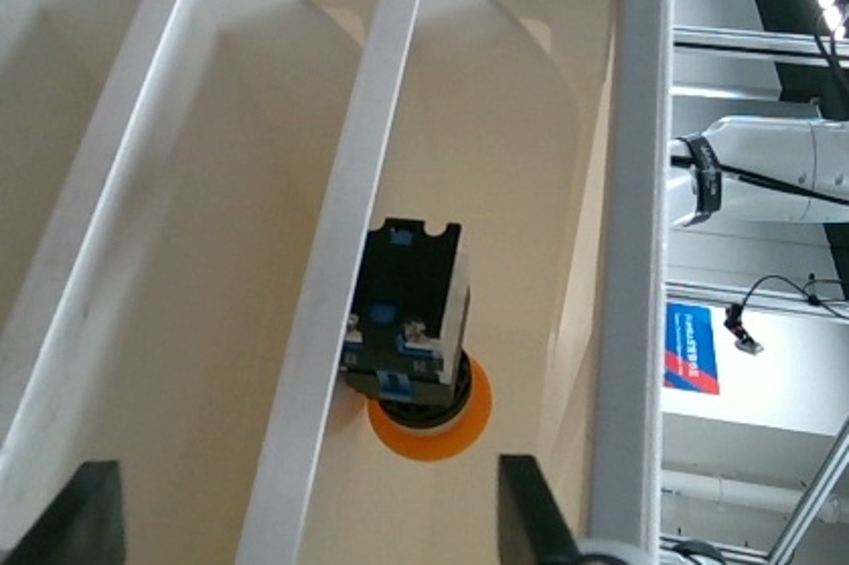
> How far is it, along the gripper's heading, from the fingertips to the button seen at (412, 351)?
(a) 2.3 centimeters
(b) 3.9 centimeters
(a) 2.3 centimeters
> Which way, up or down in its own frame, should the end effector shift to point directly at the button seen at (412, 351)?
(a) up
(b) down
(a) up
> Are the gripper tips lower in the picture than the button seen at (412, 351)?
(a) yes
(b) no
(a) yes
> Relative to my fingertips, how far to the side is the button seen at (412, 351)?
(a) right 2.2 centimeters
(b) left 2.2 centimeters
(a) right 2.2 centimeters
